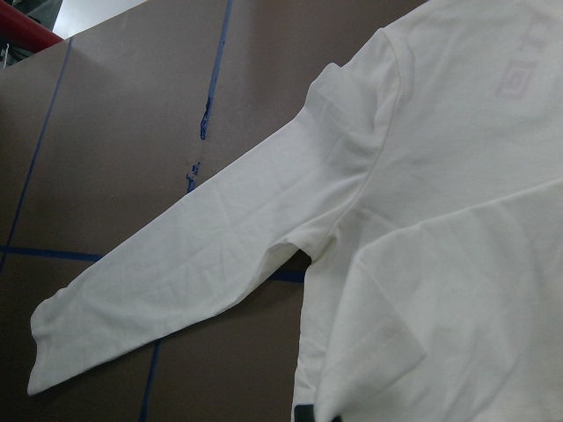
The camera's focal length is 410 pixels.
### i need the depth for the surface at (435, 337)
Depth: 26.4cm.

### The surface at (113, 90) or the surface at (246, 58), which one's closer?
Looks like the surface at (246, 58).

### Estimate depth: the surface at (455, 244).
27.7cm from the camera.

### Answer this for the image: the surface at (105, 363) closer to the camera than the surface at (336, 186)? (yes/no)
No.

